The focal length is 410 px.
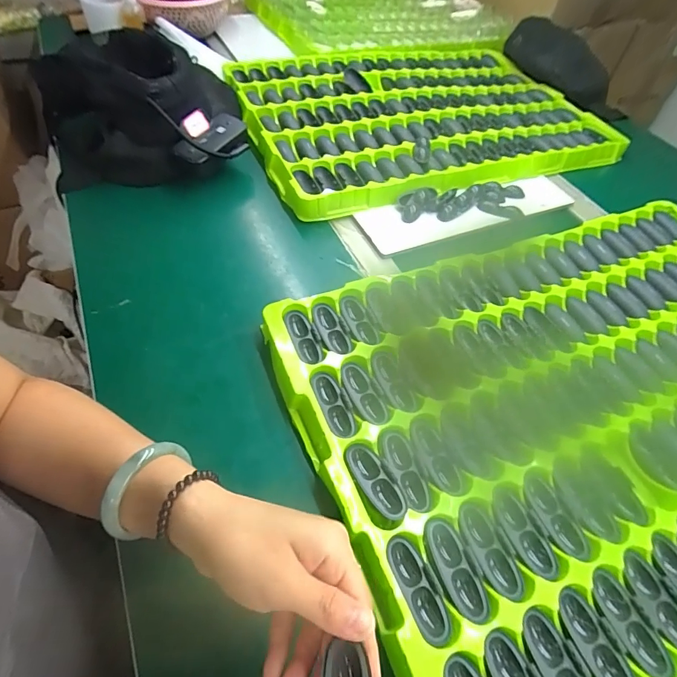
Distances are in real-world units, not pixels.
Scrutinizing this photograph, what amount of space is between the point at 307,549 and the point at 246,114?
2.004ft

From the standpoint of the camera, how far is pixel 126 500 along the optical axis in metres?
0.250

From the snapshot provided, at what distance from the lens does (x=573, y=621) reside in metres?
0.282

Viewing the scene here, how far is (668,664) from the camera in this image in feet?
0.886

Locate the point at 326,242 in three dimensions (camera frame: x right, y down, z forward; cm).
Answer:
(-1.5, -12.1, 51.8)

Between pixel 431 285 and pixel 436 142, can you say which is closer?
pixel 431 285

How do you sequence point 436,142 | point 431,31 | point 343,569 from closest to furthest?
point 343,569
point 436,142
point 431,31

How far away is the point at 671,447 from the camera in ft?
1.200

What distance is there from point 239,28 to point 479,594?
3.635ft

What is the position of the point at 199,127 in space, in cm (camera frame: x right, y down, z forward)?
(-18.1, -27.5, 53.8)

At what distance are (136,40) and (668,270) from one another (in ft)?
2.491

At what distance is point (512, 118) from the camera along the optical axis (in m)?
0.703

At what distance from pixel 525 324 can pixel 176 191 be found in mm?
463

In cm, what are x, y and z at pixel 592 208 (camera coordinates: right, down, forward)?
(37.8, -19.3, 61.3)

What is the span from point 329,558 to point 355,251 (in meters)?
0.358

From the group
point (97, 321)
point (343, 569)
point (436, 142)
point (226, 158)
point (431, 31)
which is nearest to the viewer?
point (343, 569)

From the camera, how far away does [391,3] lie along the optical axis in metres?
0.952

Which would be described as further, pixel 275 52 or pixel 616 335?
pixel 275 52

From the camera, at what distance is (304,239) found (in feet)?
1.696

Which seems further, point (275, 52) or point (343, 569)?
point (275, 52)

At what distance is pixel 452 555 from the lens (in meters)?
0.303

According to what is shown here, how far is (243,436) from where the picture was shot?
0.352m

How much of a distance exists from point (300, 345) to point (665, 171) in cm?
74.4
